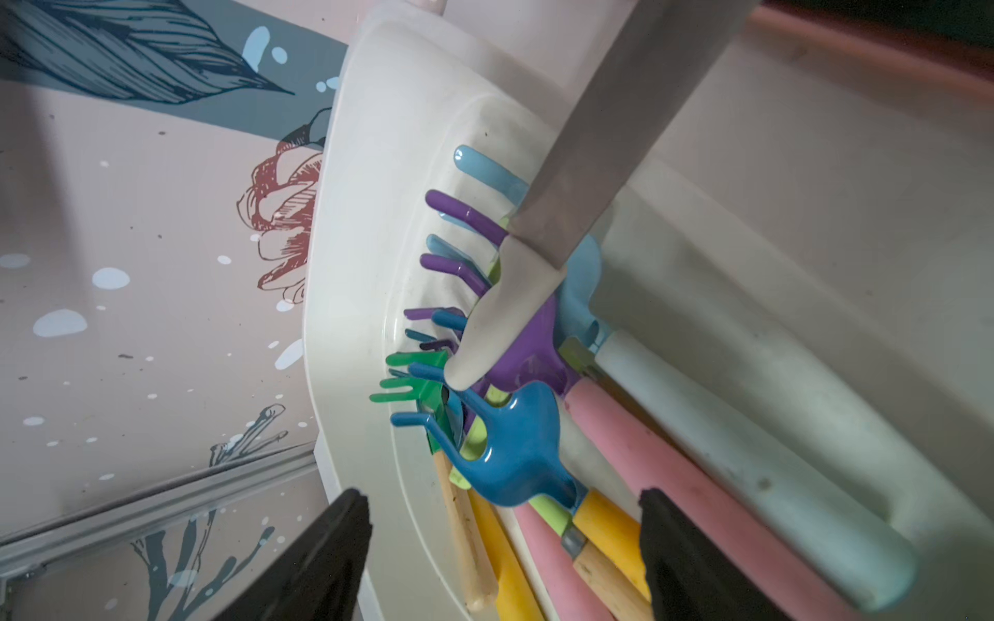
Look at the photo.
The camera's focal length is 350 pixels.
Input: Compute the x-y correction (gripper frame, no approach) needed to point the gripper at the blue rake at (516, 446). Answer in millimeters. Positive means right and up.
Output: [8, -38]
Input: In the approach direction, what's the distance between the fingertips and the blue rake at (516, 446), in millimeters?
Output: 55
